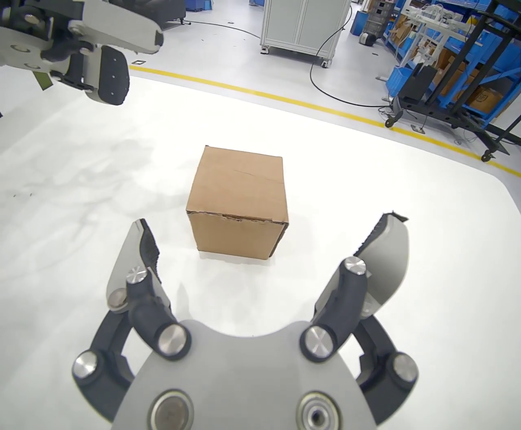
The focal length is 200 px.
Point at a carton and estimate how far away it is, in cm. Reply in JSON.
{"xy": [238, 203], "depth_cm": 16.4}
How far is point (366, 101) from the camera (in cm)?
195.7
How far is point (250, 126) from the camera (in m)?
0.361
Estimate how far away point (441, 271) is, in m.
0.237
